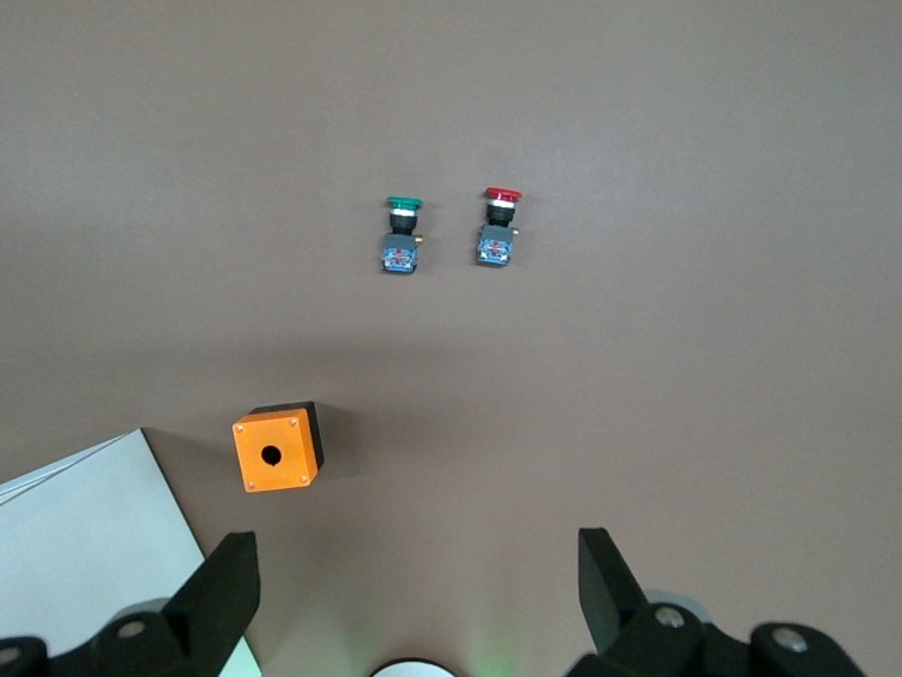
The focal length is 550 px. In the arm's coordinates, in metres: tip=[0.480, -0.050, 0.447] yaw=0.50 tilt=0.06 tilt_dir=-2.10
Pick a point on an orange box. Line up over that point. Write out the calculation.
Orange box: at (276, 437)
Going straight down, the gripper lands at: (462, 333)
Gap right in the picture ≈ -0.196 m
Gap up in the picture ≈ -0.099 m
Picture right, in the arm's axes = (cos(yaw), sin(yaw)) = (cos(0.50), sin(0.50)) = (0.878, 0.479)
Picture up, in the arm's axes = (-sin(yaw), cos(yaw)) = (-0.479, 0.878)
Move = gap right * picture right + gap up * picture up = -0.196 * (0.878, 0.479) + (-0.099) * (-0.479, 0.878) = (-0.125, -0.181) m
Goal = tip + move = (0.480, -0.050) + (-0.125, -0.181) = (0.355, -0.231) m
Distance to move = sqrt((-0.125)^2 + (-0.181)^2) = 0.220 m
Lined up to begin with (within 0.02 m)? 0.220 >= 0.02, so no
